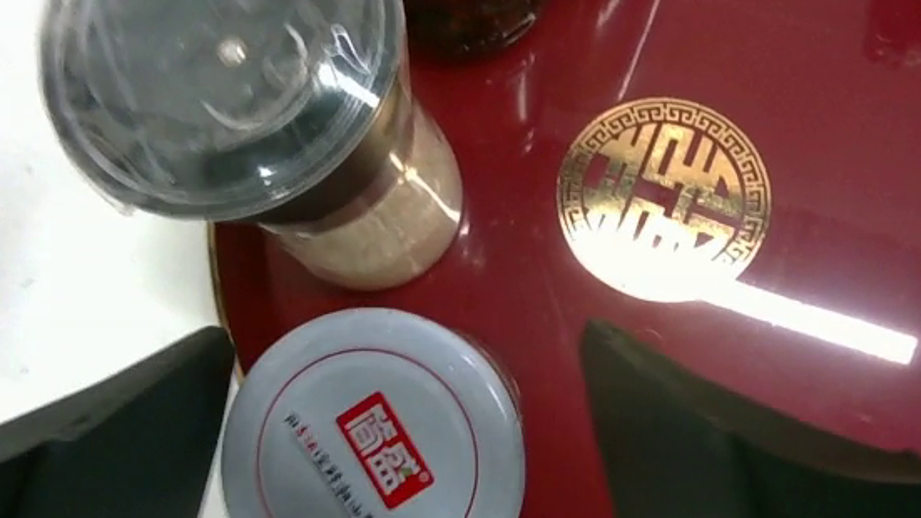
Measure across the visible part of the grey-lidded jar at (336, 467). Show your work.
True size: about 5.5 cm
Endpoints: (221, 467), (524, 467)
Size in pixels = 524 - 221 = 303 px
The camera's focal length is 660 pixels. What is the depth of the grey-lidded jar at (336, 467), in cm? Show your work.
Depth = focal length * true size / size in pixels = 660 * 5.5 / 303 = 12.0 cm
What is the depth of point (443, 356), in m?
0.12
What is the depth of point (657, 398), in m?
0.10
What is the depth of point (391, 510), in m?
0.11
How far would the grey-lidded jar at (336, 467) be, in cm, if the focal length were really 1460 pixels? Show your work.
Depth = focal length * true size / size in pixels = 1460 * 5.5 / 303 = 26.5 cm
